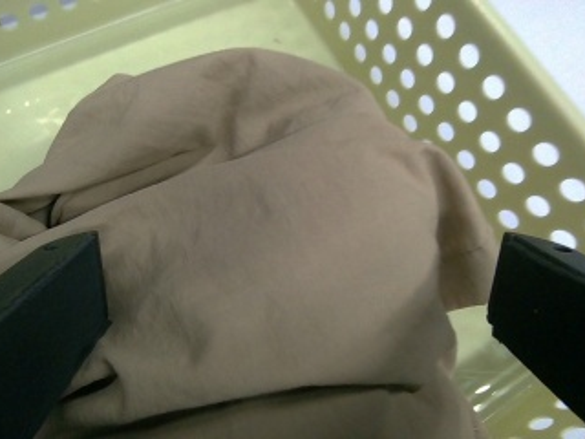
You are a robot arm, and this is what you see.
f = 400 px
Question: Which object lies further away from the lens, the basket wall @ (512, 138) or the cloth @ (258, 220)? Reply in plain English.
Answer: the basket wall

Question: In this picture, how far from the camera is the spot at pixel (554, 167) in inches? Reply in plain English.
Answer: It's roughly 5.7 in from the lens.

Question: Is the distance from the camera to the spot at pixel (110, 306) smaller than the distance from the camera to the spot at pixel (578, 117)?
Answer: Yep

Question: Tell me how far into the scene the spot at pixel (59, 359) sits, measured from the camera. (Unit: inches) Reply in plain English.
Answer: I'd say 2.6 in.

